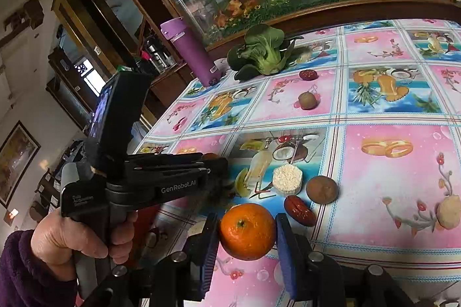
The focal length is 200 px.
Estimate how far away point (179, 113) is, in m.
0.473
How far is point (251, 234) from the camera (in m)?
0.102
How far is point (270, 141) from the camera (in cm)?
23.8
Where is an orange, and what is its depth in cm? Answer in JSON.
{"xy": [246, 226], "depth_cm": 10.3}
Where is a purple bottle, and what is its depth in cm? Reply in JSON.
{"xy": [175, 30], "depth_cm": 39.2}
